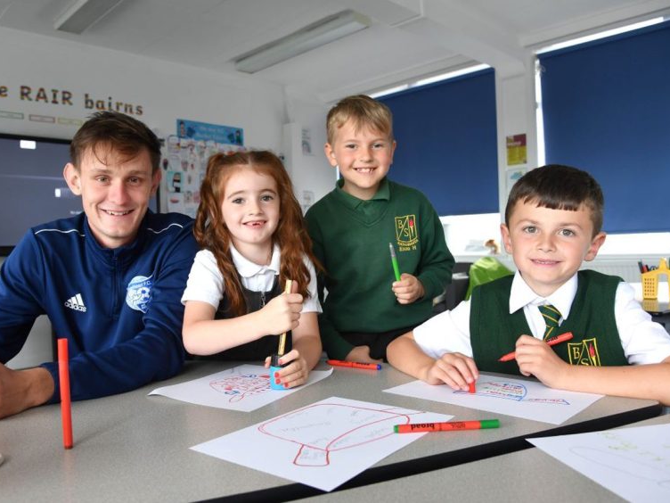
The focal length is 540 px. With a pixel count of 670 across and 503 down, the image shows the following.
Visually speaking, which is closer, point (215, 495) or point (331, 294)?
point (215, 495)

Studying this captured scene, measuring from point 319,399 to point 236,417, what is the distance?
0.17 meters

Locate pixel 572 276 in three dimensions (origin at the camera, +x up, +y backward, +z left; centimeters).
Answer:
(-6, -125, -54)

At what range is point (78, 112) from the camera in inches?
190

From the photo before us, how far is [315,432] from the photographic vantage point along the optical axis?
2.53 feet

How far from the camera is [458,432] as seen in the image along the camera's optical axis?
2.55 ft

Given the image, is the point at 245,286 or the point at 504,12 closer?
the point at 245,286

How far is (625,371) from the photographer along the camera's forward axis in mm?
976

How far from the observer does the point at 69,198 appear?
4.61 meters

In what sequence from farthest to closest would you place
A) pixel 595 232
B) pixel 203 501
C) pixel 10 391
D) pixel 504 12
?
pixel 504 12
pixel 595 232
pixel 10 391
pixel 203 501

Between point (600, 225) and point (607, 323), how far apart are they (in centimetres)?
28

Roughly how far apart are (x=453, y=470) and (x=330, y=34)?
4.59m

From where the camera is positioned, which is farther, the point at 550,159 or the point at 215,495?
the point at 550,159

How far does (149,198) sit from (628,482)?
126 centimetres

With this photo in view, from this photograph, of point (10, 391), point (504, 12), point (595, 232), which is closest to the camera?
point (10, 391)

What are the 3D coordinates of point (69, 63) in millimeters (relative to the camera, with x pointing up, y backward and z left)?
(1694, -4810, 2395)

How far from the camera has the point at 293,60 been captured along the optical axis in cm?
556

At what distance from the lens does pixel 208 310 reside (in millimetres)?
1256

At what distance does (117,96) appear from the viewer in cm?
511

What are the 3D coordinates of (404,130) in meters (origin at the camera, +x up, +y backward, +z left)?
(1.41, -6.36, -0.80)

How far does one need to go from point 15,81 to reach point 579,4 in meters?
4.70

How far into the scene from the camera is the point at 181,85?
5576 mm

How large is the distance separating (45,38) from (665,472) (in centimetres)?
539
